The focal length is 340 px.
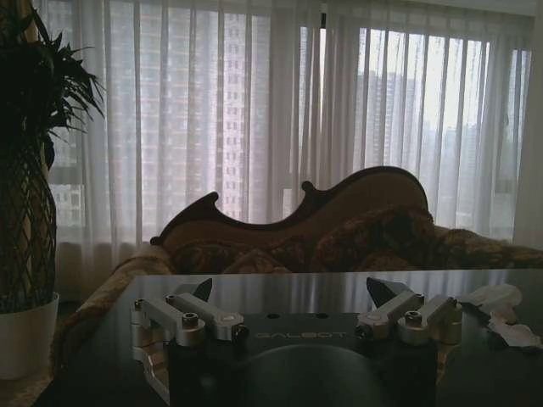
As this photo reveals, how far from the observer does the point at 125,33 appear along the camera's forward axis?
89.01 inches

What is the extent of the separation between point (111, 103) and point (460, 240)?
7.650 ft

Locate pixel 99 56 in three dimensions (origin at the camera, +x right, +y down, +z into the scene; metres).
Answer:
(-1.174, -1.032, 2.261)

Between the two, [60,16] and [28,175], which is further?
[60,16]

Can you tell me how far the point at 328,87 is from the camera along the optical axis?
8.415 ft

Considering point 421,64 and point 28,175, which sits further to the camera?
point 421,64

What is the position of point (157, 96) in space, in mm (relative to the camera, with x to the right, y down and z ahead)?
(-802, -781, 2333)

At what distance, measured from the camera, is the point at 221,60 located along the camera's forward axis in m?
2.385

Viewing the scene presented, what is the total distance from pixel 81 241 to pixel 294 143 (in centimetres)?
170.2

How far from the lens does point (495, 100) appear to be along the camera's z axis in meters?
2.821

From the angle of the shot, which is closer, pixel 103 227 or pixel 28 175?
pixel 28 175

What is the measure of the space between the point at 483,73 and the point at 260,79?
6.181ft

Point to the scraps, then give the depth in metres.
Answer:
(501, 309), 0.551 metres

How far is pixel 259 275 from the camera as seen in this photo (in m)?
0.679

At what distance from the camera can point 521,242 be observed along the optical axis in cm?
231.7

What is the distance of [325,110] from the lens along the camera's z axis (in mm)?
2572

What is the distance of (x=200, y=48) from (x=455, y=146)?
2168 mm

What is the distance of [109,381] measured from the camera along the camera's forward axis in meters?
0.328
